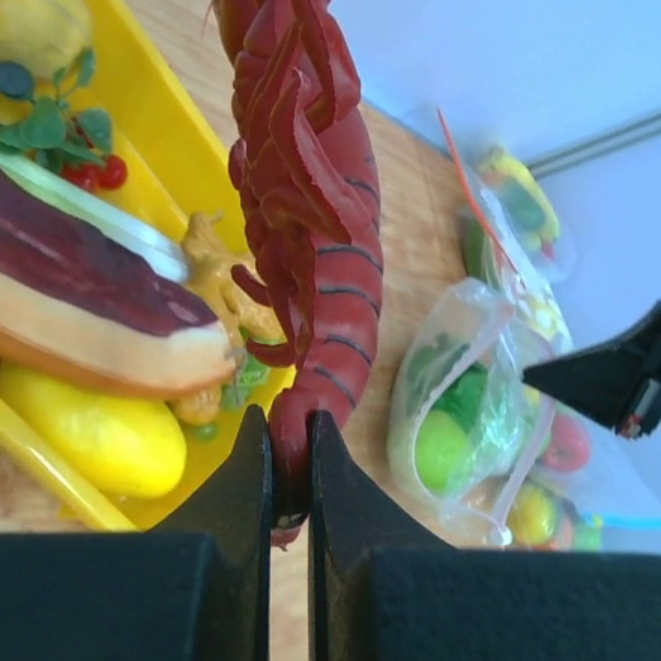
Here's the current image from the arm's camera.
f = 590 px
In terms of the image's left and right, which way does the yellow tray seen at 176,156 go to reach the green fruit seen at 443,449?
Right.

Is the green fruit seen at 443,449 narrow enough to fit between fingers that open to 20 mm? (yes/no)
No.

camera-relative depth of the green fruit seen at 443,449 versus the red lobster seen at 304,175: farther or closer?
Farther.

The green fruit seen at 443,449 doesn't move. Which direction in the frame, up or down, does the yellow tray seen at 176,156 have to travel to reach it?
Down.

hey, quick one: if someone slid the yellow tray seen at 176,156 over to the red lobster seen at 304,175, would it be getting closer to the camera or farther from it?
Closer.

Does the green fruit seen at 443,449 appear to the left or to the right of the red lobster seen at 304,175 in the frame?
Right.

Picture-wise, does getting the green fruit seen at 443,449 to the red lobster seen at 304,175 require moving it down or up?
Up.

